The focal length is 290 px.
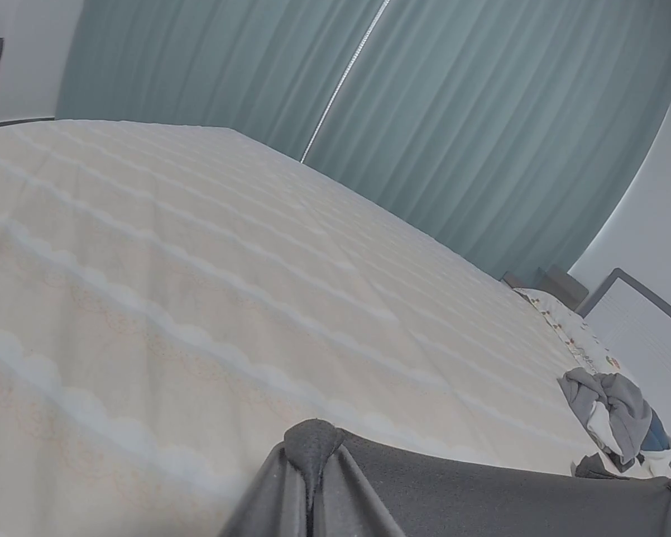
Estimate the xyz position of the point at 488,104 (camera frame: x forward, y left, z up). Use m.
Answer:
(1.230, -0.745, 0.794)

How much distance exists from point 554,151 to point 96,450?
187.8 centimetres

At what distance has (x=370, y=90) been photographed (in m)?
1.236

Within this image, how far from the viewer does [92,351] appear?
120 mm

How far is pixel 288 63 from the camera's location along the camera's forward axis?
118.5 cm

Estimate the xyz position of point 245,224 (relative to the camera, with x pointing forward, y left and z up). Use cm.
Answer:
(35.3, 11.3, 5.6)

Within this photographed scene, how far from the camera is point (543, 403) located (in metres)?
0.382

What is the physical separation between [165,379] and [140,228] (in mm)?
166

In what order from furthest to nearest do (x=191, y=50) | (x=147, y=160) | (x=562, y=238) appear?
(x=562, y=238)
(x=191, y=50)
(x=147, y=160)

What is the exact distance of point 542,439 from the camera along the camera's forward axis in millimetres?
289

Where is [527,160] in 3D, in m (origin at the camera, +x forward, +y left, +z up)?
(1.323, -0.995, 0.570)

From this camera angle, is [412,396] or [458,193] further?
[458,193]

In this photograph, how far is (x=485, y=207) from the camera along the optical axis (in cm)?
144.3

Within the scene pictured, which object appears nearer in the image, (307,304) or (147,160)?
(307,304)

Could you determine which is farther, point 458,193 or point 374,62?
point 458,193

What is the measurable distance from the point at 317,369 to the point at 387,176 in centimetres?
132.3

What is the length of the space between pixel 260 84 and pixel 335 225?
42.66 inches

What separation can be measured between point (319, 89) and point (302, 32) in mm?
285

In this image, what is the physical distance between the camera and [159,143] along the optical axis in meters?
0.496

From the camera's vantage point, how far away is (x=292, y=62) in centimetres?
118.4

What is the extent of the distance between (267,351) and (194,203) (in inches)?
9.43

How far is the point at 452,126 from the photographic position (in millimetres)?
1288

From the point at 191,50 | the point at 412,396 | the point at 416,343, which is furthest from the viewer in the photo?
the point at 191,50
